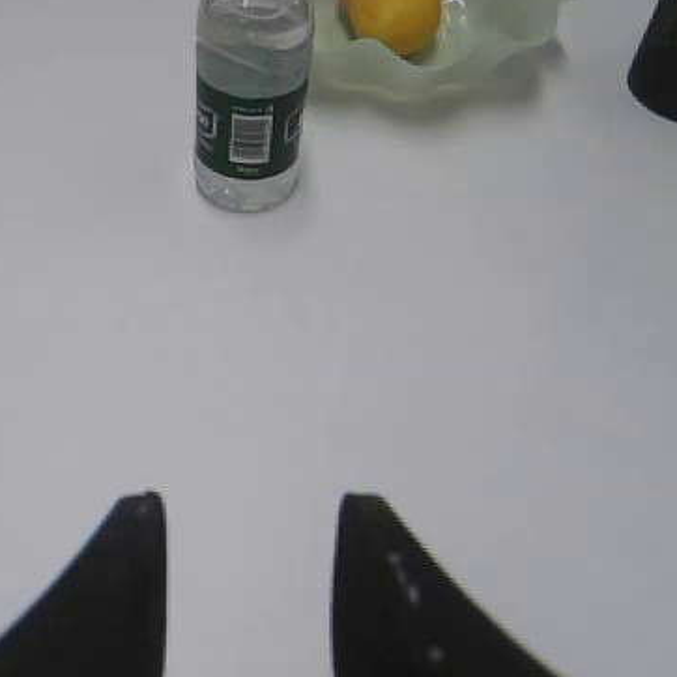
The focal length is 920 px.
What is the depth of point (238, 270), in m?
0.477
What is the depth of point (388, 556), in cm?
9.8
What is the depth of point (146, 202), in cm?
50.8
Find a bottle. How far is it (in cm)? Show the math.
Position in the image: (255, 12)
Edge pixels: (196, 54), (310, 55)
Apparent size = √((310 - 196)² + (55 - 54)²) = 114 px
Physical size ≈ 5.6 cm
Depth = focal length · physical size / apparent size = 920 · 5.6 / 114 = 45.2 cm
